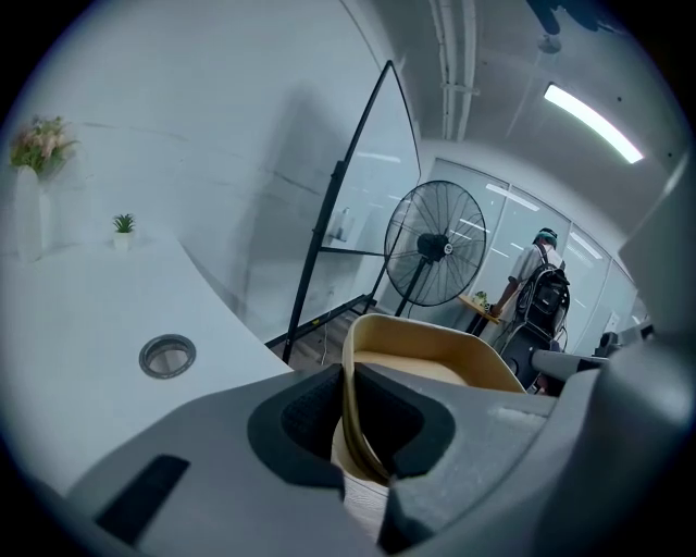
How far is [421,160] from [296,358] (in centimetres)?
286.7

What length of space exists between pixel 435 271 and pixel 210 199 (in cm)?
123.1

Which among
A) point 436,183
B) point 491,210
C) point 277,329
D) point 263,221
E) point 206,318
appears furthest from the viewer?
point 491,210

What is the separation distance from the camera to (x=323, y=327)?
1549 mm

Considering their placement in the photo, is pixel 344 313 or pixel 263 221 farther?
pixel 344 313

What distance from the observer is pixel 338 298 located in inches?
70.94

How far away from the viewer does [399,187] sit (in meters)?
1.073

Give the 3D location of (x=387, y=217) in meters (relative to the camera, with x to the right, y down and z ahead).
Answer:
(0.288, -0.439, 1.115)

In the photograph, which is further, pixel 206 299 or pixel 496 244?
pixel 496 244

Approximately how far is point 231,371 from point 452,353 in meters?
0.250

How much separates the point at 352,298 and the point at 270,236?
1.639 m

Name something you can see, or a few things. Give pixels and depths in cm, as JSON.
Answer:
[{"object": "tray", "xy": [435, 354], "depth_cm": 16.1}]

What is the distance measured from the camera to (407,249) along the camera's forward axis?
3.219 feet

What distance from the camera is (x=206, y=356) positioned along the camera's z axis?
0.145 metres

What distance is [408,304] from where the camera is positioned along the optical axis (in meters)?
2.331

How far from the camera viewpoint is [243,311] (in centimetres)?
76.6

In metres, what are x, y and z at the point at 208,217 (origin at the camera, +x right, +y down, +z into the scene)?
(-0.493, -0.218, 0.461)

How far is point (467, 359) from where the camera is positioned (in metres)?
0.160
